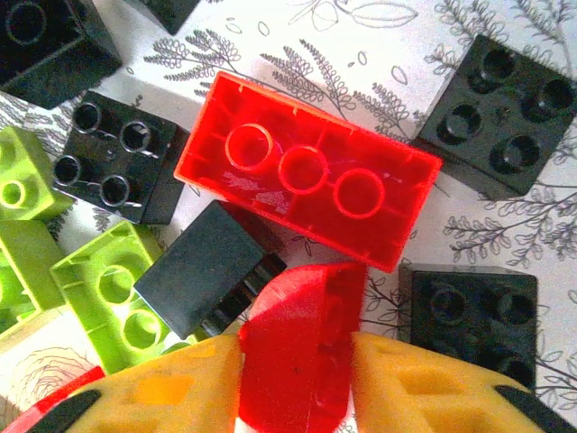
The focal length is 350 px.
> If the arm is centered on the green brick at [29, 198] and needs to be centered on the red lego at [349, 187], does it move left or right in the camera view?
right
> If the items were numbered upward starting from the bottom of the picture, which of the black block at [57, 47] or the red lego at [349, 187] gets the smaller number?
the red lego
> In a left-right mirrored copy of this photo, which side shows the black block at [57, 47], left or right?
right
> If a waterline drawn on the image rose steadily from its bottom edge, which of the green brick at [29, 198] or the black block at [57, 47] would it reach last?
the black block
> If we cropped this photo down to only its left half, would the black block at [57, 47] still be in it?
yes
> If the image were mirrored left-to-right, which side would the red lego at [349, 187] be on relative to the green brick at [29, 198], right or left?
left
